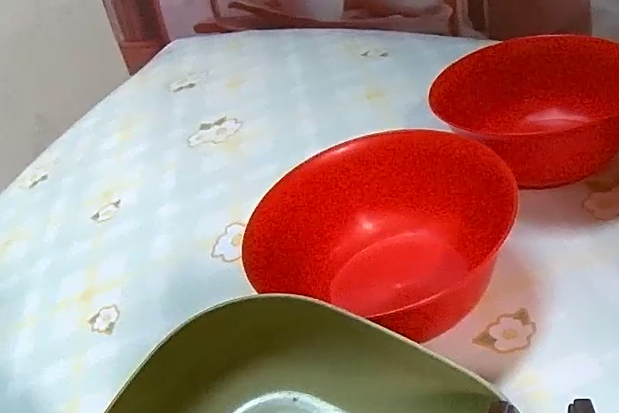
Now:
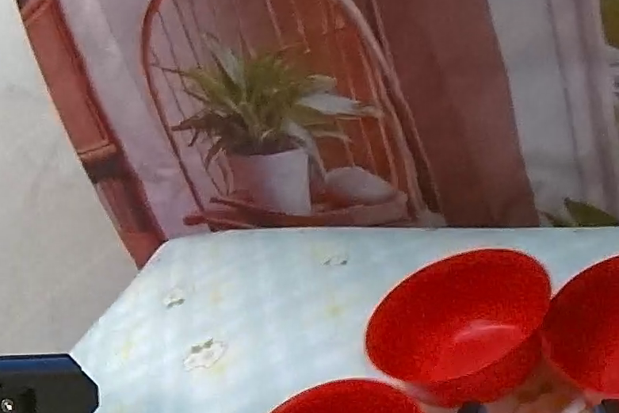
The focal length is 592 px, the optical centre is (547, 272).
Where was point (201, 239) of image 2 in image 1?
[217, 37]
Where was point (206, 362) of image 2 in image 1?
[217, 137]
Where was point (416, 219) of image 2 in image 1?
[458, 35]
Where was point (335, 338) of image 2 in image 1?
[376, 115]
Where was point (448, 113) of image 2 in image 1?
out of view
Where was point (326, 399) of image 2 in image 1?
[381, 148]
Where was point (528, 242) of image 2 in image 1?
hidden
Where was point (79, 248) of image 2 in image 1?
[75, 60]
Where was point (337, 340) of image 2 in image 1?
[378, 117]
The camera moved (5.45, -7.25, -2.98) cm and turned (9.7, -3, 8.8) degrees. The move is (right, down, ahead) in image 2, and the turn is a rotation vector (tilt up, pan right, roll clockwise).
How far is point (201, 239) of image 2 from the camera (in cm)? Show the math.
Match in image 1: (217, 37)
Lens distortion: too large to triangulate
Depth by eye ≈ 64.7 cm
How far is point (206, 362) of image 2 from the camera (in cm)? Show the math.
Match in image 1: (217, 137)
Lens distortion: too large to triangulate
Depth by eye ≈ 43.9 cm
